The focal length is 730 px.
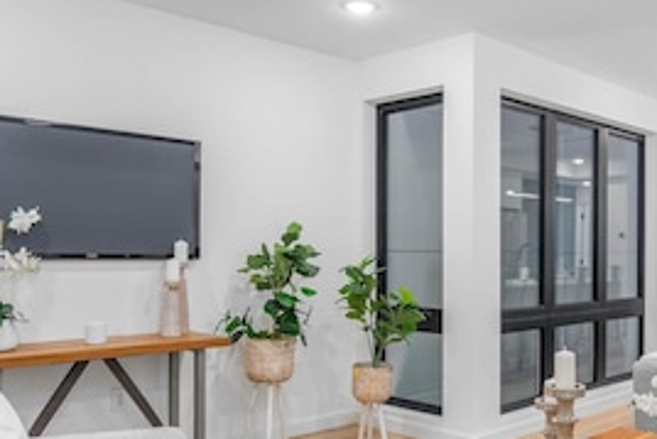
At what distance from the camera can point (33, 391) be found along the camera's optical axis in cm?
381

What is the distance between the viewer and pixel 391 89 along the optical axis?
482cm

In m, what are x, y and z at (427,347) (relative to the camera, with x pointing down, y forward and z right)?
(0.85, 4.78, 0.68)

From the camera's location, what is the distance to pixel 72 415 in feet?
12.9

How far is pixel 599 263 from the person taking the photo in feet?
17.4

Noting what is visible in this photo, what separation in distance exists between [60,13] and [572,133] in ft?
11.0

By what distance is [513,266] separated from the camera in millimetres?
4715

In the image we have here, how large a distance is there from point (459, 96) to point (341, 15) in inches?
32.3

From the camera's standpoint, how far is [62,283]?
3919 millimetres

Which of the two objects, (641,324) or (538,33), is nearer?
(538,33)

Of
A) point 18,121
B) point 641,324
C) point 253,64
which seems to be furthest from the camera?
point 641,324

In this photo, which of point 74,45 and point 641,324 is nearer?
point 74,45

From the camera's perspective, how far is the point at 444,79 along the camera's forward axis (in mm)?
4433

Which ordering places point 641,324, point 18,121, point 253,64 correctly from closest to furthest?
point 18,121, point 253,64, point 641,324

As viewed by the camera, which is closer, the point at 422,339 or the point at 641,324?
the point at 422,339

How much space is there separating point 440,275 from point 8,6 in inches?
106

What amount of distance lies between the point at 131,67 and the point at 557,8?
7.50 ft

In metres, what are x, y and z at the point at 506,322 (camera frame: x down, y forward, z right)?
(0.67, 4.56, 1.16)

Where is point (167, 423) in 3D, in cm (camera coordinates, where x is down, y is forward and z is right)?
(109, 406, -82)

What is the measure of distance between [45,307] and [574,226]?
11.4ft

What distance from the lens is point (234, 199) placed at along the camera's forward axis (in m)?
4.50

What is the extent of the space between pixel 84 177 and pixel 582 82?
329 cm

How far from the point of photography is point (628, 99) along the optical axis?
216 inches
